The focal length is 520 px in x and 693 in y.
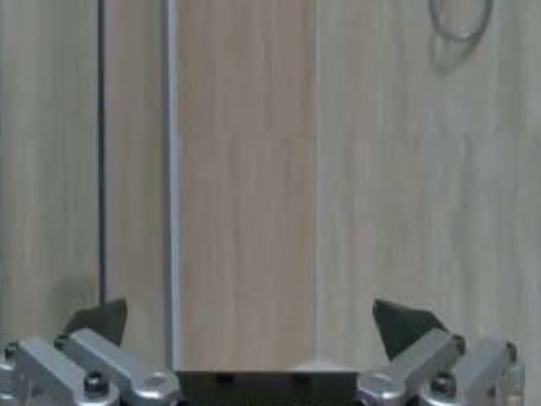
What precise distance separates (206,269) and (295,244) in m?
0.295

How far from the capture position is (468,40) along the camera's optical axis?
3.635 feet

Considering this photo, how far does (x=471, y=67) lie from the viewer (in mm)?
1106

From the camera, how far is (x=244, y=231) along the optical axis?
1.236 m

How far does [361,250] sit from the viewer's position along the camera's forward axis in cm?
130.6

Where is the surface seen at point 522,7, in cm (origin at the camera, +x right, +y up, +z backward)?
(49.1, 28.9, -103.4)

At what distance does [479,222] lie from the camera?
1.109m

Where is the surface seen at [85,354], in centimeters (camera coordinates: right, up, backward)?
(-5.7, -3.4, -15.6)

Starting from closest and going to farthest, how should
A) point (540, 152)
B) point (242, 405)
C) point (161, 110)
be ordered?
point (242, 405), point (161, 110), point (540, 152)

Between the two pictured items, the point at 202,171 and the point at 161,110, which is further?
the point at 202,171

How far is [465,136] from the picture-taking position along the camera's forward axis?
44.10 inches

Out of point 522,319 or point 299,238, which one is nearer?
point 522,319

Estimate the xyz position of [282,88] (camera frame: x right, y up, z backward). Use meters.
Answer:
(0.028, 0.220, -1.308)

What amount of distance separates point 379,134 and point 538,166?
346 millimetres

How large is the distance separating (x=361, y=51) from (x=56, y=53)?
834 millimetres

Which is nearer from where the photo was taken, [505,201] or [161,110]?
[161,110]

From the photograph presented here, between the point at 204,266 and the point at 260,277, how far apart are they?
0.177m

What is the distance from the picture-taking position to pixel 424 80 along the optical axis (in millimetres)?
1177

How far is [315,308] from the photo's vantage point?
1413 mm

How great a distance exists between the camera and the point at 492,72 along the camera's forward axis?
1.077m

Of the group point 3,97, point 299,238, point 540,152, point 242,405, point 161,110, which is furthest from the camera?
point 299,238

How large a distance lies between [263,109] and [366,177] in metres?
0.281

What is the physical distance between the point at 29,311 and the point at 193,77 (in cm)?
53.1
